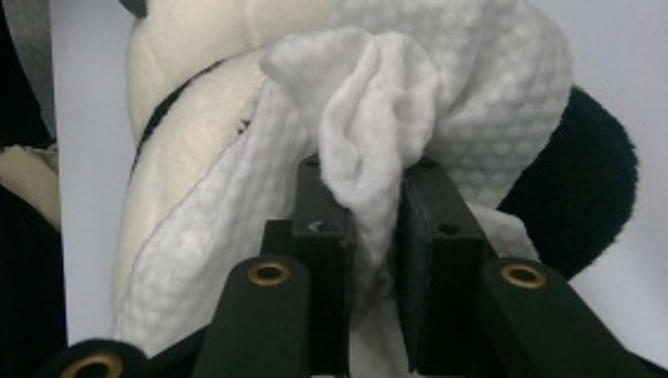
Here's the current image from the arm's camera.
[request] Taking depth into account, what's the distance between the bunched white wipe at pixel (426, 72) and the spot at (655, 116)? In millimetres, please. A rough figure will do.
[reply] 253 mm
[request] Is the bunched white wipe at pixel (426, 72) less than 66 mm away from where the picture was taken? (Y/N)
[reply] N
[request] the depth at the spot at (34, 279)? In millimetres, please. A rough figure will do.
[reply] 346 mm
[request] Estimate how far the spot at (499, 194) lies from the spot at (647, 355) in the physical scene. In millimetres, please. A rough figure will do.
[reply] 164 mm
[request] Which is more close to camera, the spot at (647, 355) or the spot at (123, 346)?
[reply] the spot at (123, 346)
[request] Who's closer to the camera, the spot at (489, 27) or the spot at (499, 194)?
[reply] the spot at (489, 27)
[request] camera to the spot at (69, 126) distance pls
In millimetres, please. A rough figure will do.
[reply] 312 mm
